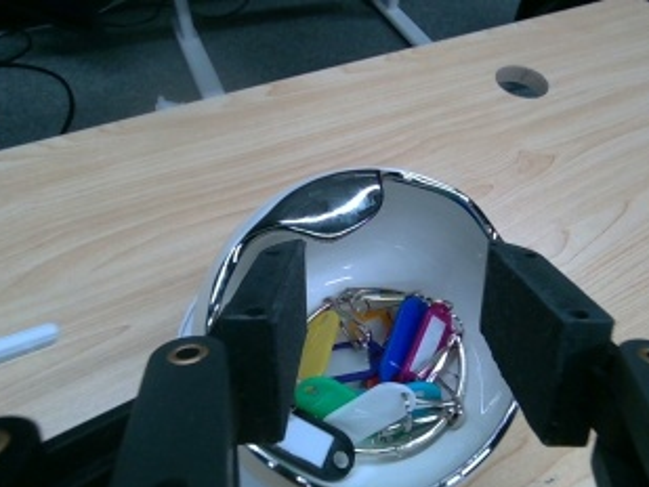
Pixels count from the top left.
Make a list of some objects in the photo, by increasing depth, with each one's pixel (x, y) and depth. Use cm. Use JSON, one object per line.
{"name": "plastic key tag", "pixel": [322, 450], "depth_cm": 18.6}
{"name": "plastic key tag", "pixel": [387, 404], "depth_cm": 19.3}
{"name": "plastic key tag", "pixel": [320, 395], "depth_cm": 19.6}
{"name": "metal key ring", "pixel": [452, 408], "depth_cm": 20.4}
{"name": "plastic key tag", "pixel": [429, 391], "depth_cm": 20.5}
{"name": "plastic key tag", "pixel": [406, 324], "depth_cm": 21.6}
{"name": "plastic key tag", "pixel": [433, 332], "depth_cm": 21.7}
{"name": "plastic key tag", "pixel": [349, 362], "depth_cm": 22.3}
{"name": "plastic key tag", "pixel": [322, 332], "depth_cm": 22.7}

